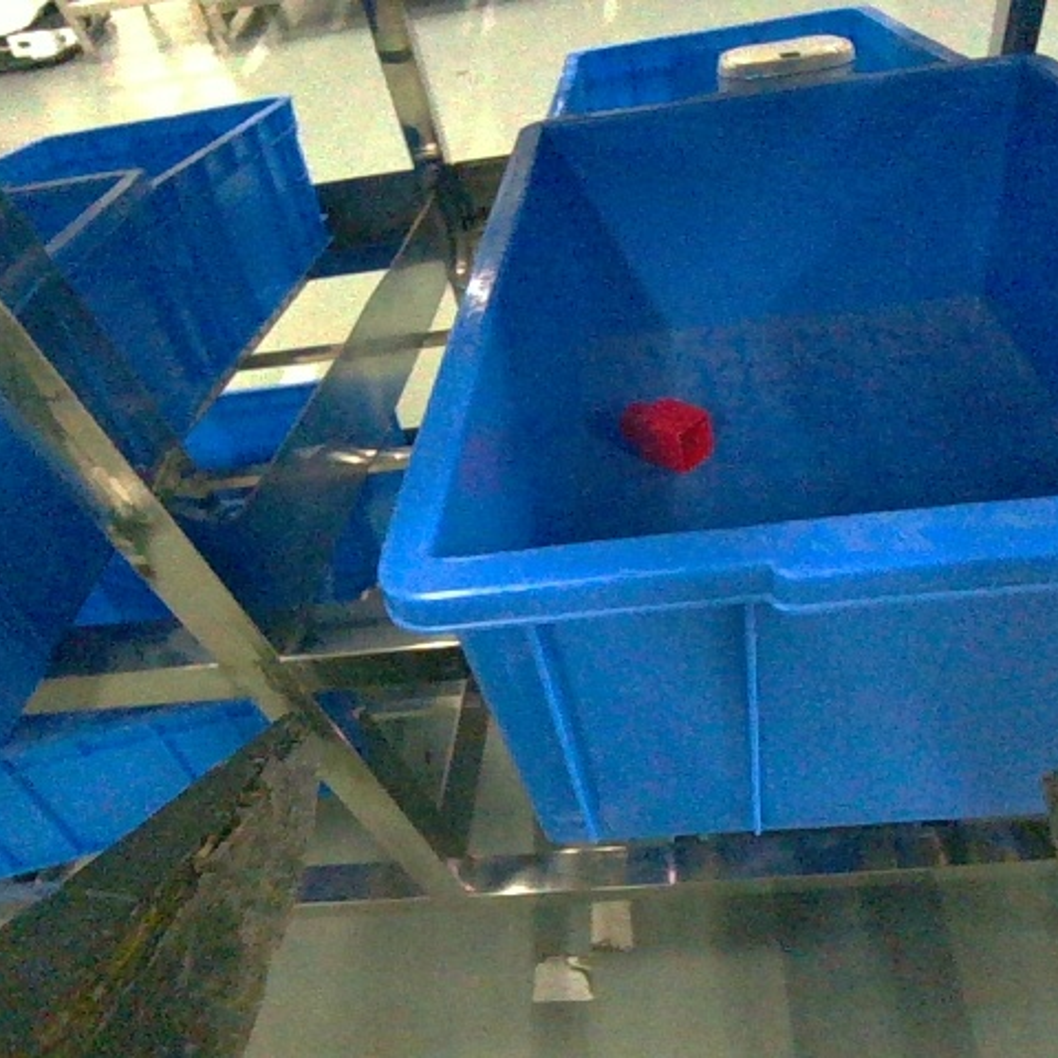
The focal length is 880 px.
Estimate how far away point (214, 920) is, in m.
0.08
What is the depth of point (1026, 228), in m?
0.60
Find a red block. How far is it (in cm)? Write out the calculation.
Location: (668, 433)
Edge pixels: (620, 435), (713, 435)
Apparent size = 713 - 620 = 93 px
Physical size ≈ 6.3 cm
Depth = focal length * physical size / apparent size = 880 * 6.3 / 93 = 59.6 cm
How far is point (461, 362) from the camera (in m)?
0.36
